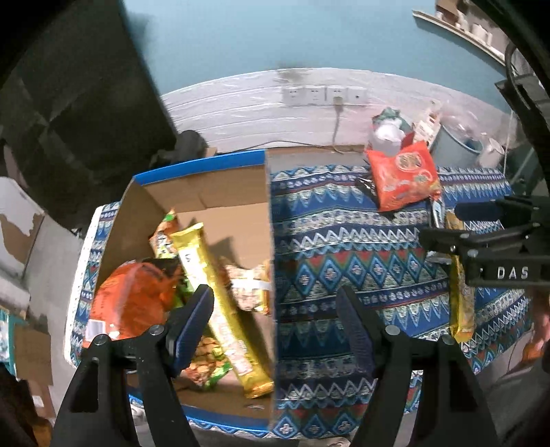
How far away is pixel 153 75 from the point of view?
1.878 feet

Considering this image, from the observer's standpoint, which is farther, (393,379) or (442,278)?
(442,278)

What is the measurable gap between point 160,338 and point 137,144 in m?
0.780

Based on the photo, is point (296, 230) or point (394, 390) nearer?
point (394, 390)

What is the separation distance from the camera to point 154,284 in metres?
0.197

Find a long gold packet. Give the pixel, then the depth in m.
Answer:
(220,303), 0.215 m

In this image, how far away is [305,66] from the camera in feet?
1.946

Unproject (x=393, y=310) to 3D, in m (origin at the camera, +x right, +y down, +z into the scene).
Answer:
(0.160, 0.105, 0.235)

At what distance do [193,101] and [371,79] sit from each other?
72.5cm

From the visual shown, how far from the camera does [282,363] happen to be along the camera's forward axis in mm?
229

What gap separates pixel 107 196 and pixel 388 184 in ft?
2.412

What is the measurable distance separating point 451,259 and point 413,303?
107 millimetres

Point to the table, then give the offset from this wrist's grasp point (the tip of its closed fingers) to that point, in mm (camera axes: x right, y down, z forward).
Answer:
(343, 240), offset (99, -22, 153)

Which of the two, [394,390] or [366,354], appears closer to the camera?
[394,390]

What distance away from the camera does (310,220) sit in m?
0.316

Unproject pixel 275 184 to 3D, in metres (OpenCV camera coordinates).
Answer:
(0.004, -0.083, 0.360)

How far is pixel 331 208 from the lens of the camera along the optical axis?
1.022 feet

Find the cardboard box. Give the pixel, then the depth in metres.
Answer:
(206, 213), 0.361 metres

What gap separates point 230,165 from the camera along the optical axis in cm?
27.7

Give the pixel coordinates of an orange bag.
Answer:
(134, 303)

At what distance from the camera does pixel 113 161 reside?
0.501 metres
